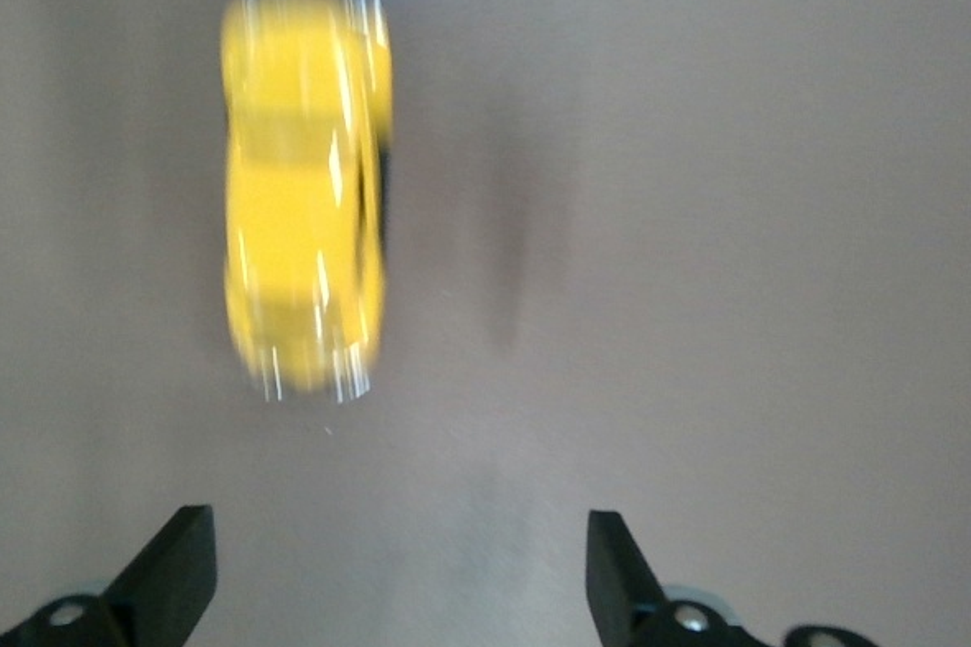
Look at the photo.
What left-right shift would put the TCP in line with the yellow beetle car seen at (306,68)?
2 centimeters to the left
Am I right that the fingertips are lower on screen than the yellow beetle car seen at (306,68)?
yes
